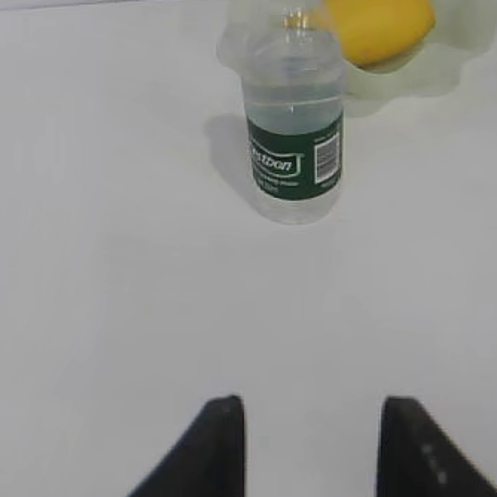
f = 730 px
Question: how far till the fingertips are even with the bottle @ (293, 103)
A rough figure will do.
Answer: about 303mm

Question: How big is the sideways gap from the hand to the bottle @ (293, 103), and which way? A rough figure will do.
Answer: 4mm to the left

